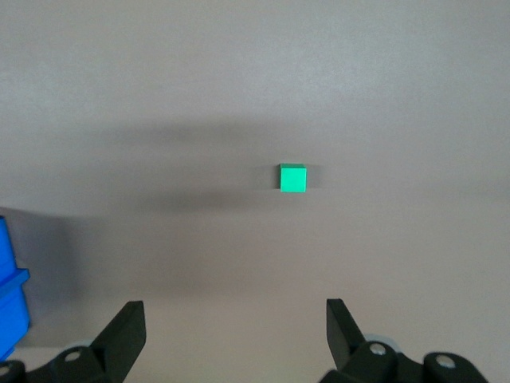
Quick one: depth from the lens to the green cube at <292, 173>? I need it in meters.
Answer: Approximately 0.437 m.
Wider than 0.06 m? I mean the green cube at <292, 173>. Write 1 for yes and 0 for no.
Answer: 0
